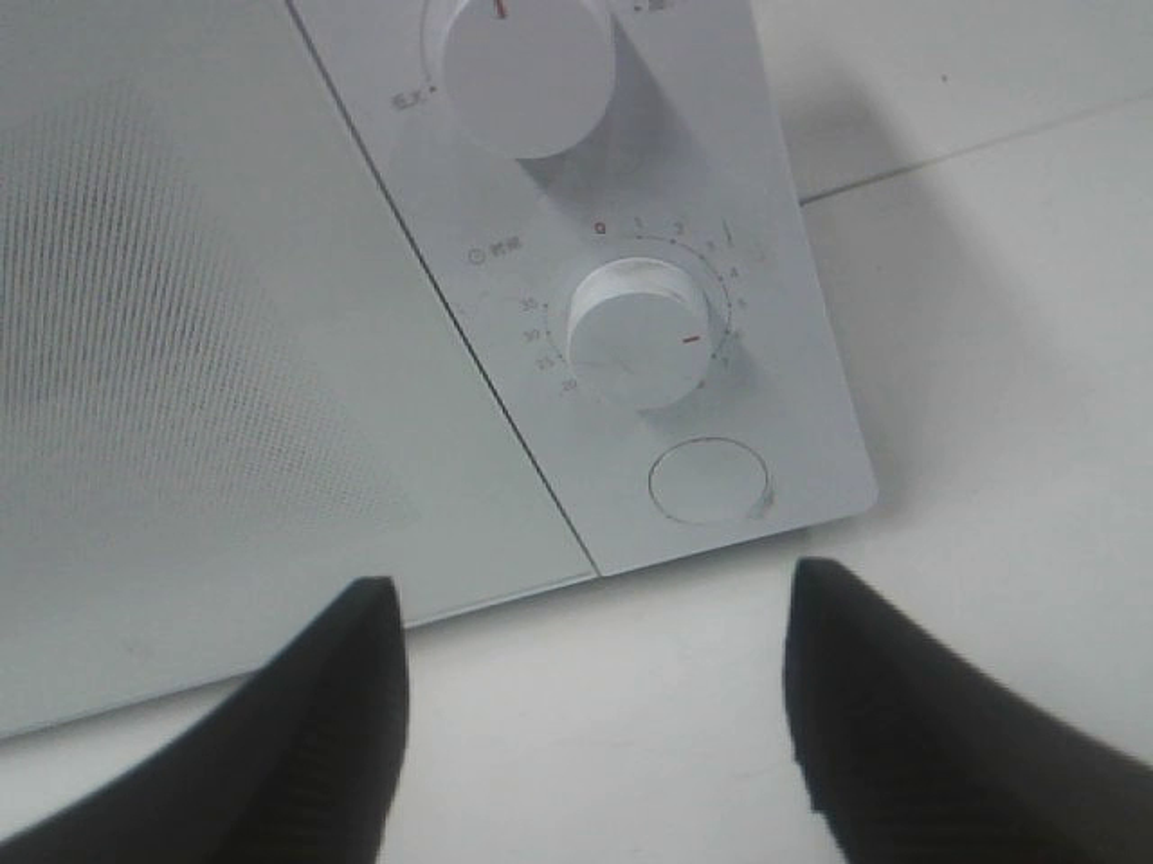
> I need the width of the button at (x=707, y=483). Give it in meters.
0.035 meters
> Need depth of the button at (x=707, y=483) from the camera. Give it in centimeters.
26.6 centimeters
